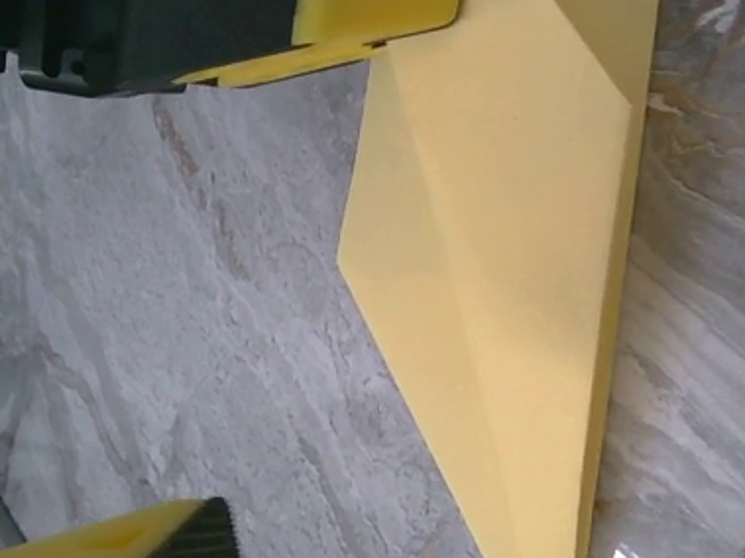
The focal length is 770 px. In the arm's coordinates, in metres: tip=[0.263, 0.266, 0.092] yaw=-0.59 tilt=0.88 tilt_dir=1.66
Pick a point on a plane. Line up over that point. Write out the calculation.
Plane: at (512, 221)
Going straight down, the gripper lands at: (729, 473)
Error right in the image: about -0.042 m
Error up in the image: about 0.056 m
Image right, in the arm's axes = (cos(yaw), sin(yaw)) = (cos(-0.59), sin(-0.59)) = (0.831, -0.556)
Image up, in the arm's axes = (-sin(yaw), cos(yaw)) = (0.556, 0.831)
Move = error right * image right + error up * image up = -0.042 * (0.831, -0.556) + 0.056 * (0.556, 0.831) = (-0.004, 0.070) m
Target = tip + move = (0.263, 0.266) + (-0.004, 0.070) = (0.259, 0.336) m
Length of the move = sqrt((-0.004)^2 + 0.070^2) = 0.070 m
Lined up already (within 0.02 m)? 0.070 >= 0.02, so no
